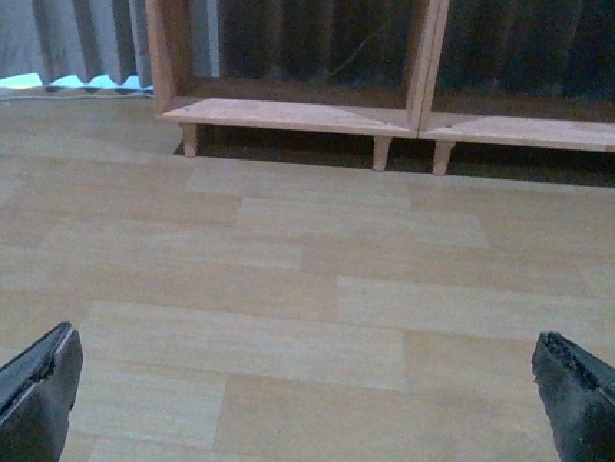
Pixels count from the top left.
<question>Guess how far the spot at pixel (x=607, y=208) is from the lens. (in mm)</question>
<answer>1251 millimetres</answer>
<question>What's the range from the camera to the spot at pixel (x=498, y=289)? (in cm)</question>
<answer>98.9 centimetres</answer>
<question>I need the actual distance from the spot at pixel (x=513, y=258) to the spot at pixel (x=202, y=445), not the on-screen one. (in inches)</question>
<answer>26.0 inches</answer>
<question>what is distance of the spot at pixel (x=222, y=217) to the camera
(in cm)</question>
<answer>112.4 centimetres</answer>
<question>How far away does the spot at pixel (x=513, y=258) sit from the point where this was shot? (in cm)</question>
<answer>106.6 centimetres</answer>
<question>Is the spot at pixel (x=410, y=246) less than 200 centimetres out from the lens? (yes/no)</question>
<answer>Yes</answer>
